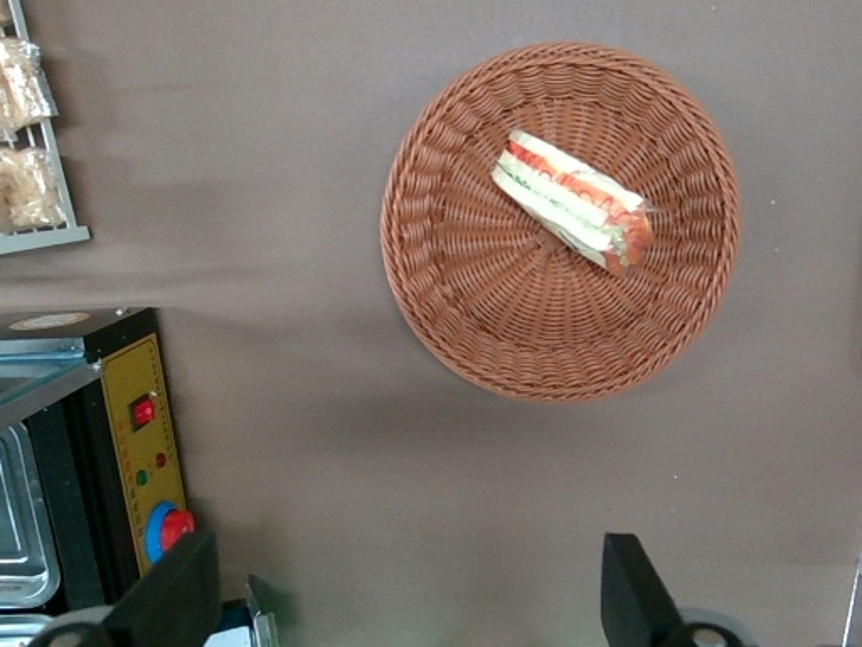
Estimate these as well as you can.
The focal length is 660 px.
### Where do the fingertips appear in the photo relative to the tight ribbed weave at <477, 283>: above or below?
In the photo, the fingertips are below the tight ribbed weave at <477, 283>.

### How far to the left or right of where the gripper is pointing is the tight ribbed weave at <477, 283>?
My estimate is 0.026 meters to the right.

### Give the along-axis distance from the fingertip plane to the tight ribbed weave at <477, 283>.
Approximately 0.439 meters.

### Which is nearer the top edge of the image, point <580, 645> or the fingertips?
The fingertips are nearer the top of the image than point <580, 645>.

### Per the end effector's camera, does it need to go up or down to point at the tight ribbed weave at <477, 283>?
Needs to go up.

